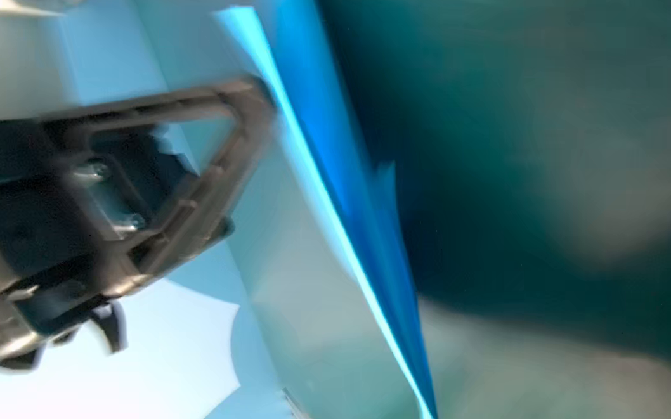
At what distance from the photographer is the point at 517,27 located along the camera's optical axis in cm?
7.9

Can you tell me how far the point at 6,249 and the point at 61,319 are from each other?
0.031 meters

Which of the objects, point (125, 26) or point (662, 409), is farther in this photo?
point (125, 26)

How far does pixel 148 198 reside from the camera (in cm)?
17.9

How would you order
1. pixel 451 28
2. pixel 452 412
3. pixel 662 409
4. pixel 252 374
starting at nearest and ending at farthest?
pixel 662 409
pixel 451 28
pixel 452 412
pixel 252 374

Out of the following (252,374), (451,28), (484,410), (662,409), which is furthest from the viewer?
(252,374)

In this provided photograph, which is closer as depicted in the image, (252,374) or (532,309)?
(532,309)

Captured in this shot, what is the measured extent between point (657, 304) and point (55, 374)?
0.830 m

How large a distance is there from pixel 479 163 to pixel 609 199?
0.117 feet

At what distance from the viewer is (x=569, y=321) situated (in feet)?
0.297

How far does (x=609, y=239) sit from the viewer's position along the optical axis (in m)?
0.074

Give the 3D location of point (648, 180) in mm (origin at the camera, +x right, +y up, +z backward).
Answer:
(54, 5, -63)

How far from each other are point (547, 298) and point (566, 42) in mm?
56

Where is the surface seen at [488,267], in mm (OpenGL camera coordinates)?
(44, -15, -113)

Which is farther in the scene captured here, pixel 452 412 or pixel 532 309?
pixel 452 412

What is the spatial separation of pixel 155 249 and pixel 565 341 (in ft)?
0.486

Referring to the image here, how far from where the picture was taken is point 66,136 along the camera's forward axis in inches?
6.96

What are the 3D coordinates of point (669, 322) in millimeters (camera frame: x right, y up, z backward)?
(62, -20, -67)

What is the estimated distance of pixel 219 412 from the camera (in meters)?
0.783

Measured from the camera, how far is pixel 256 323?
2.656 ft

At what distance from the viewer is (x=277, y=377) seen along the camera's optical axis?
0.812m

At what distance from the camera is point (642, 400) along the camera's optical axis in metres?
0.078

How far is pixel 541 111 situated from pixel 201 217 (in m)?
0.133
